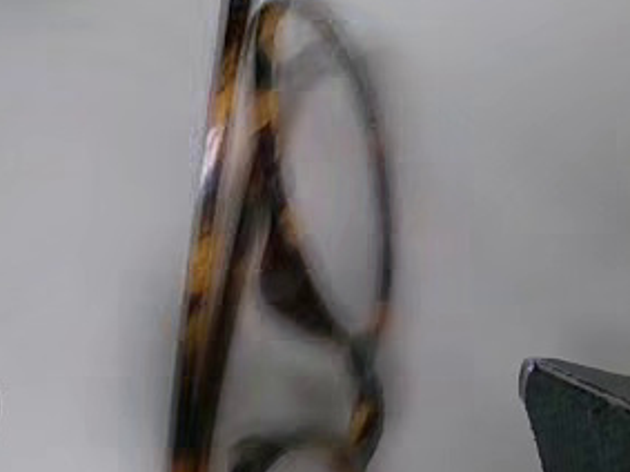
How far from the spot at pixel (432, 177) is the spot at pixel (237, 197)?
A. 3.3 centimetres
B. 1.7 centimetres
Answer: A. 3.3 centimetres
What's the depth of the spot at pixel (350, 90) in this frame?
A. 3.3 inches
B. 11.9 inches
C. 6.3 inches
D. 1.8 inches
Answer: C. 6.3 inches
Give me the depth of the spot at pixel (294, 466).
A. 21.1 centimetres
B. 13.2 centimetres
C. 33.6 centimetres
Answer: B. 13.2 centimetres
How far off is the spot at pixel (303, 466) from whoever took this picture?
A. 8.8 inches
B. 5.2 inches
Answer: B. 5.2 inches
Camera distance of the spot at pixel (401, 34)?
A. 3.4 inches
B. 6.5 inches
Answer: B. 6.5 inches
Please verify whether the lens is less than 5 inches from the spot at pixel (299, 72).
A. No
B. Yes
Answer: A. No
